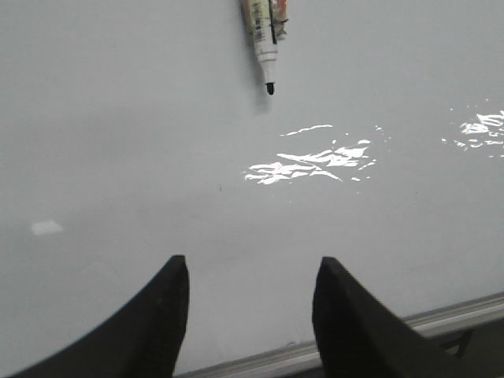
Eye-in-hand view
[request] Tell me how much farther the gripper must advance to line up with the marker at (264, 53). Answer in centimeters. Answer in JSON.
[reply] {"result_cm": 16.1}
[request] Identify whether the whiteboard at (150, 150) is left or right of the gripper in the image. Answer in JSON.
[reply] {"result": "left"}
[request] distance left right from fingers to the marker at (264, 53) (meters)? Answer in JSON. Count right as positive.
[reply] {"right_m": 0.011}
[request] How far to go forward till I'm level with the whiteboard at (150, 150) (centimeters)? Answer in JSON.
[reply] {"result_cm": 15.9}
